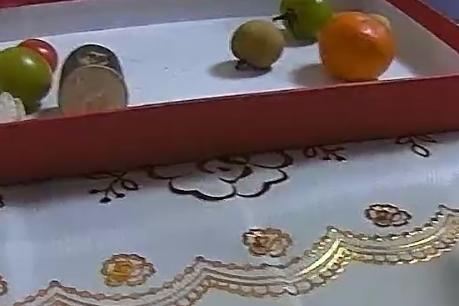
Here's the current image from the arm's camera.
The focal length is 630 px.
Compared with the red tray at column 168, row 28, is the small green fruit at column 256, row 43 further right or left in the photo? right
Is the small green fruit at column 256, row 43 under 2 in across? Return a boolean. true
